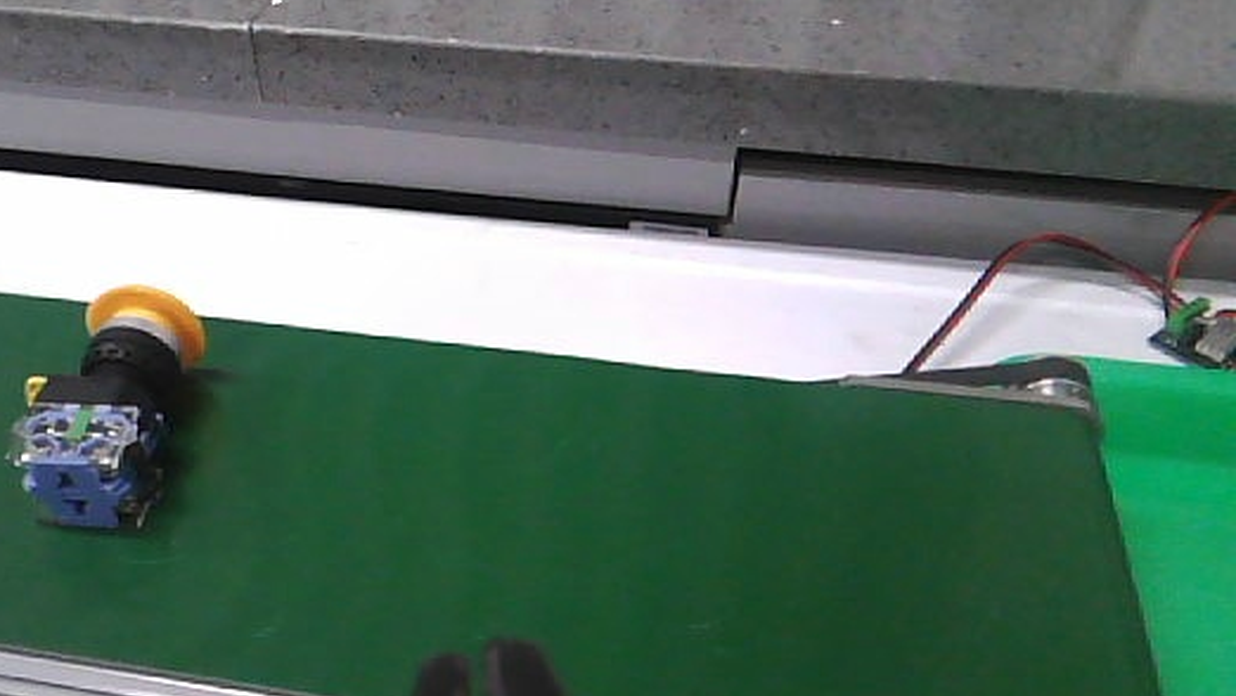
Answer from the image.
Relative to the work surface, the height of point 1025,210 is 2.7cm.
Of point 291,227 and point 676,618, point 291,227 is lower.
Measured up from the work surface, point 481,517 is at 6.8cm.
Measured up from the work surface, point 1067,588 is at 7.1cm.
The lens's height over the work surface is 32.7cm.
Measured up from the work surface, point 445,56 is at 9.1cm.
